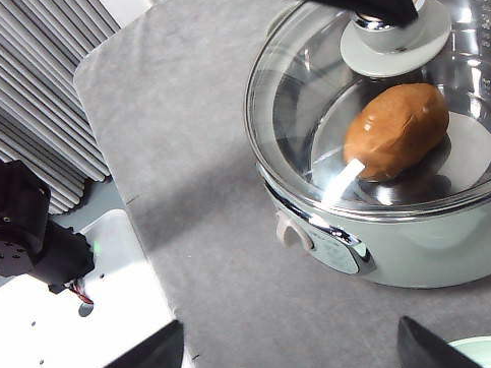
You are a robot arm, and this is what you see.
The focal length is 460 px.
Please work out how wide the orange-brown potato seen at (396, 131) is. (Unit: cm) About 8.1 centimetres.
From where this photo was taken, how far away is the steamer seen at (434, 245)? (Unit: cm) About 29.5 centimetres.
